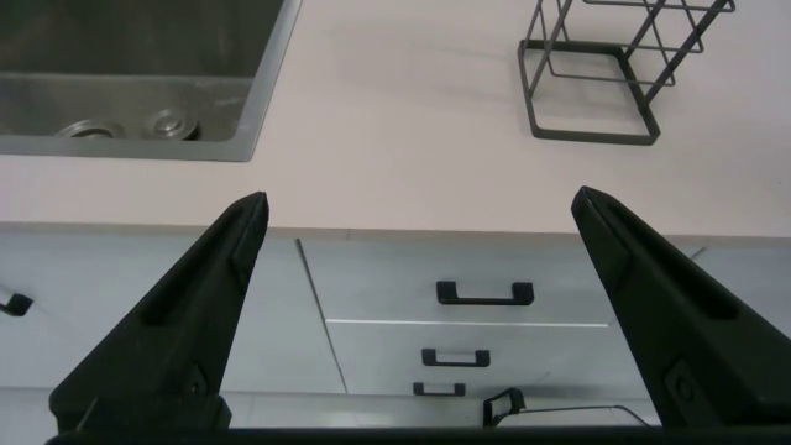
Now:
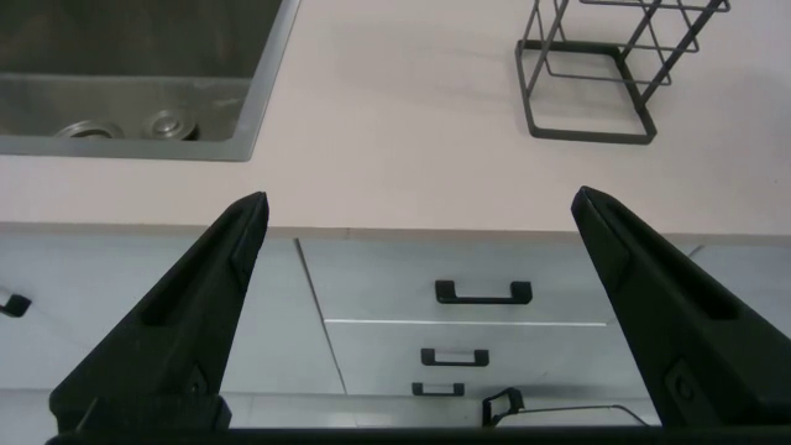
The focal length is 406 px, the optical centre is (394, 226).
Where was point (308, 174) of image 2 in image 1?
[309, 175]
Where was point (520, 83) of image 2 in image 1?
[523, 83]
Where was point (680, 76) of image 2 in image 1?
[684, 75]
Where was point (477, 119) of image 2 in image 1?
[479, 119]
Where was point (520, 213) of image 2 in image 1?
[522, 214]
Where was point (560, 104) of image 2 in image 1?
[562, 104]
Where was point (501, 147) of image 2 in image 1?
[503, 148]
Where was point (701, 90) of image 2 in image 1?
[704, 91]
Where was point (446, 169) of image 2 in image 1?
[448, 170]
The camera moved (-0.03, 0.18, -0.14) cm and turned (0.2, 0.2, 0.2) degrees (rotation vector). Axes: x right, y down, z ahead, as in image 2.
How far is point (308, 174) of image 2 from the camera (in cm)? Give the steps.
In image 1: (309, 175)
Lens distortion: small
With the camera's turn undone = (309, 175) rotated by (-0.2, -0.2, -0.2) degrees = (307, 177)
Disparity in y = 177 − 174 = 3 px, too small to triangulate
Depth ≈ 36.4 cm
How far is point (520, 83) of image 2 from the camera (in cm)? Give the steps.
In image 1: (523, 83)
Lens distortion: small
With the camera's turn undone = (523, 83) rotated by (-0.2, -0.2, -0.2) degrees = (521, 84)
Disparity in x = 521 − 520 = 1 px, too small to triangulate
Depth ≈ 45.2 cm
